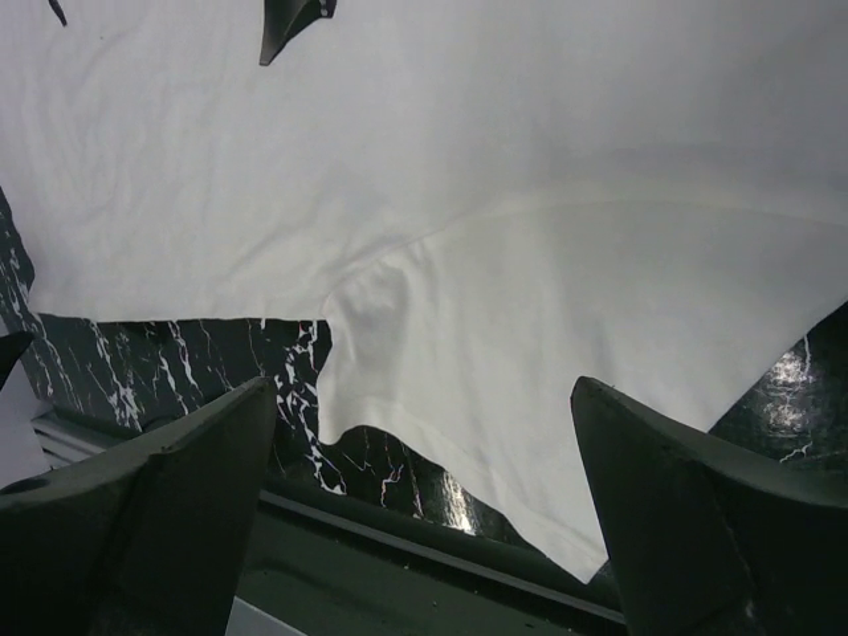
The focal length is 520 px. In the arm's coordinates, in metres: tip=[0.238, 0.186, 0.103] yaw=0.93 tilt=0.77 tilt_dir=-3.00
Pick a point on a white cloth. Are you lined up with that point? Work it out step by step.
White cloth: pixel (660, 277)
Going straight down, the gripper lands at: (547, 307)
Gap right in the picture ≈ 0.042 m
Gap up in the picture ≈ 0.019 m
Picture right, in the arm's axes = (cos(yaw), sin(yaw)) = (cos(0.93), sin(0.93)) = (0.598, 0.802)
Picture up, in the arm's axes = (-sin(yaw), cos(yaw)) = (-0.802, 0.598)
Move = gap right × picture right + gap up × picture up = 0.042 × (0.598, 0.802) + 0.019 × (-0.802, 0.598) = (0.010, 0.045) m
Goal = tip + move = (0.238, 0.186) + (0.010, 0.045) = (0.248, 0.231) m
Length of the move = √(0.010² + 0.045²) = 0.046 m
Lined up (within 0.02 m)? 0.046 ≥ 0.02, so no
